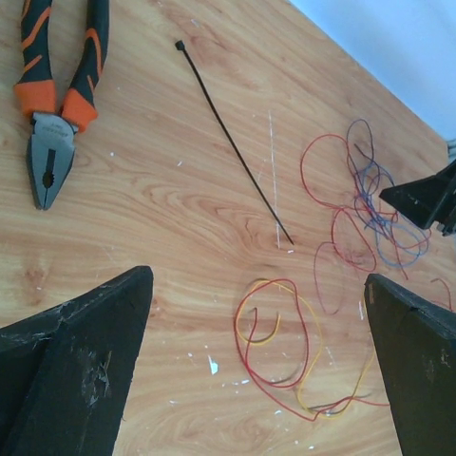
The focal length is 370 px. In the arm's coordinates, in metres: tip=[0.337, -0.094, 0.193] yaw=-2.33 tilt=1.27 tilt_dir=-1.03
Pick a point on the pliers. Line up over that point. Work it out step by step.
Pliers: at (50, 147)
Spot straight below the gripper: (102, 304)
Error right in the image ≈ -0.059 m
Error up in the image ≈ 0.103 m
Image right, in the arm's axes = (cos(yaw), sin(yaw)) = (cos(-2.33), sin(-2.33)) = (-0.688, -0.725)
Image up, in the arm's axes = (-sin(yaw), cos(yaw)) = (0.725, -0.688)
Move = error right × image right + error up × image up = -0.059 × (-0.688, -0.725) + 0.103 × (0.725, -0.688) = (0.115, -0.028) m
New position = tip + move = (0.337, -0.094) + (0.115, -0.028) = (0.452, -0.122) m
Length of the move = √(0.115² + (-0.028)²) = 0.118 m
Already lined up (within 0.02 m)? 0.118 ≥ 0.02, so no
